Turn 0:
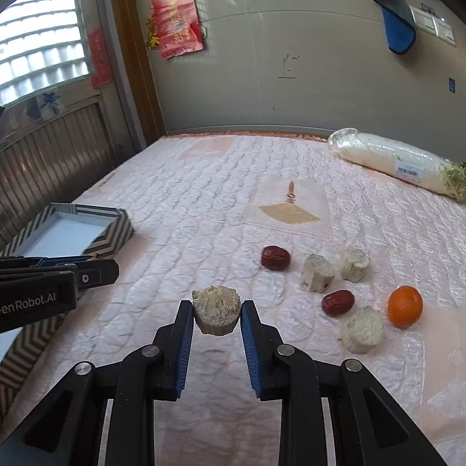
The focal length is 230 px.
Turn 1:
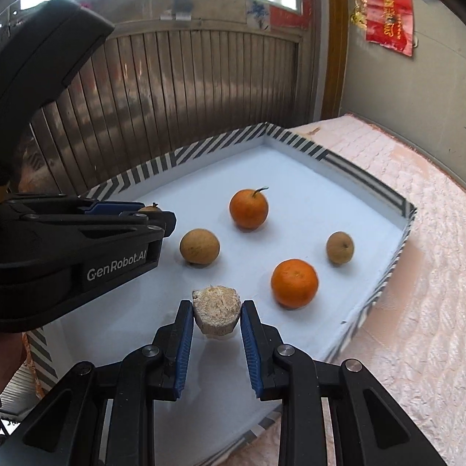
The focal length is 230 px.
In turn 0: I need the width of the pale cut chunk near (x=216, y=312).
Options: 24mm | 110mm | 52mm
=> 24mm
